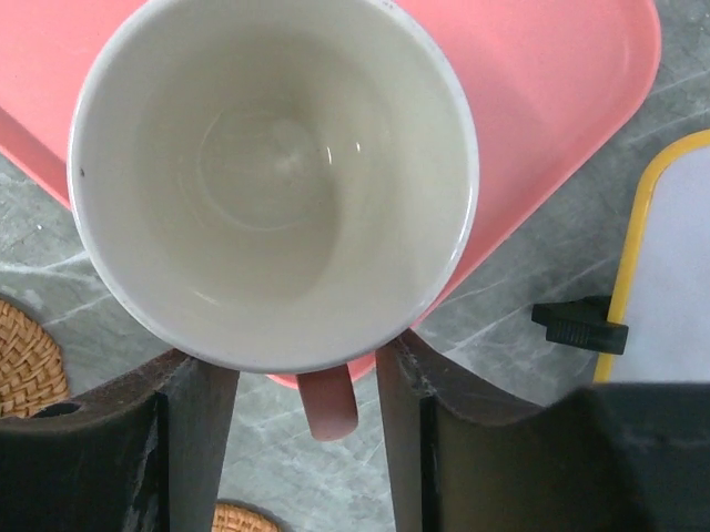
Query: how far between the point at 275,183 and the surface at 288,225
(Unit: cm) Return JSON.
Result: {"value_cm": 1.5}
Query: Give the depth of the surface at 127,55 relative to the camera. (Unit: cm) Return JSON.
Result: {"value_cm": 8.9}
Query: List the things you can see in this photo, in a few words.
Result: White cup, pink tray, woven mats, yellow-edged white board, black clip, gripper fingers
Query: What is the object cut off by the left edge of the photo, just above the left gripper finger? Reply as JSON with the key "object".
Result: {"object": "tan woven mat"}
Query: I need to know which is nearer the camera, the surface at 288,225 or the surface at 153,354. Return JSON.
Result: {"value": "surface at 288,225"}
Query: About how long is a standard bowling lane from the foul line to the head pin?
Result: It is about 18.3 metres, or 60 feet, long.
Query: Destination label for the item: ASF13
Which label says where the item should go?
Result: The item should go to ASF13.
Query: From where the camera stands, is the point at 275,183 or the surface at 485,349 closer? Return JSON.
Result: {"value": "point at 275,183"}
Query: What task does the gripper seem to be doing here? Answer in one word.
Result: Grasping
